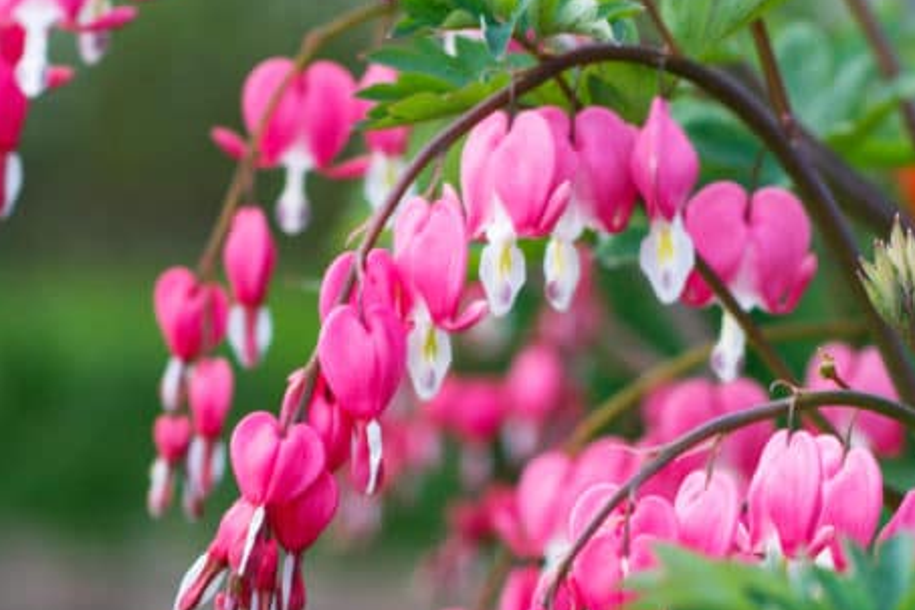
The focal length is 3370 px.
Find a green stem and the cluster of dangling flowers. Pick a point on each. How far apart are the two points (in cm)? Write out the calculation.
Green stem: at (905, 99), depth ≈ 89.8 cm
Cluster of dangling flowers: at (443, 303), depth ≈ 69.6 cm
Gap in the image plane ≈ 13.8 cm
Depth gap = 89.8 - 69.6 = 20.2 cm
Straight-line distance = sqrt(gap in the image plane^2 + depth gap^2) = sqrt(13.8^2 + 20.2^2) = 24.5 cm
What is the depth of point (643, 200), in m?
0.725
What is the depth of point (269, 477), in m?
0.693
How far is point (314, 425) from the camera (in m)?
0.701
